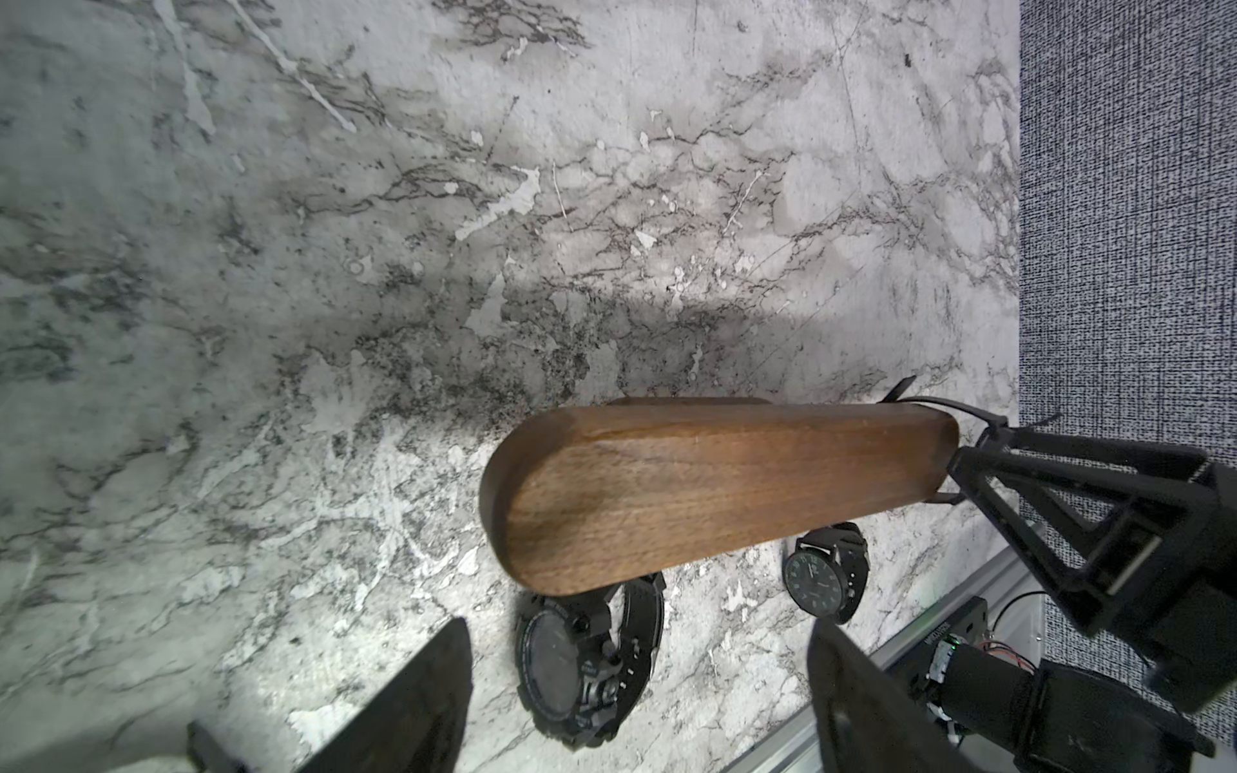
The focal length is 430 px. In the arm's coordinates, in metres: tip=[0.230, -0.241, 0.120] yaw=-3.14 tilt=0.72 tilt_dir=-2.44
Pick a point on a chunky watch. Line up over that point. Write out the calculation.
Chunky watch: pixel (589, 668)
Going straight down, the gripper lands at: (572, 587)
Gap right in the picture ≈ 0.021 m
Gap up in the picture ≈ -0.044 m
Picture right, in the arm's axes = (cos(yaw), sin(yaw)) = (cos(-3.14), sin(-3.14)) = (-1.000, -0.002)
Picture up, in the arm's axes = (-sin(yaw), cos(yaw)) = (0.002, -1.000)
Move = gap right × picture right + gap up × picture up = 0.021 × (-1.000, -0.002) + (-0.044) × (0.002, -1.000) = (-0.021, 0.044) m
Goal = tip + move = (0.230, -0.241) + (-0.021, 0.044) = (0.209, -0.197) m
Distance to move = √((-0.021)² + 0.044²) = 0.049 m
Lined up to begin with (within 0.02 m)? 0.049 ≥ 0.02, so no
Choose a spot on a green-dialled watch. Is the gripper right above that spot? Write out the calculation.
Green-dialled watch: pixel (826, 580)
Going straight down, the gripper lands at: (572, 587)
Gap right in the picture ≈ 0.195 m
Gap up in the picture ≈ -0.061 m
Picture right, in the arm's axes = (cos(yaw), sin(yaw)) = (cos(-3.14), sin(-3.14)) = (-1.000, -0.002)
Picture up, in the arm's axes = (-sin(yaw), cos(yaw)) = (0.002, -1.000)
Move = gap right × picture right + gap up × picture up = 0.195 × (-1.000, -0.002) + (-0.061) × (0.002, -1.000) = (-0.195, 0.061) m
Goal = tip + move = (0.230, -0.241) + (-0.195, 0.061) = (0.035, -0.180) m
Distance to move = √((-0.195)² + 0.061²) = 0.204 m
Lined up (within 0.02 m)? 0.204 ≥ 0.02, so no
